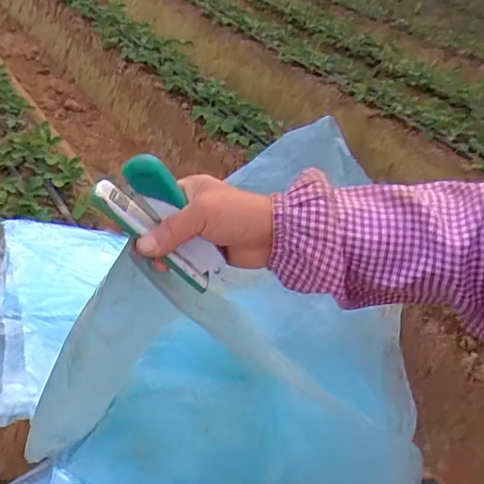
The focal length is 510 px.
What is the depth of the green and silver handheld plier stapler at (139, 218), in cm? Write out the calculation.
Edge pixels: (103, 179), (218, 274)
Real span ≈ 12.1 cm
Apparent span = √((218 − 103)² + (274 − 179)²) = 149 px
Depth = focal length × real span ÷ apparent span = 510 × 12.1 ÷ 149 = 41.4 cm
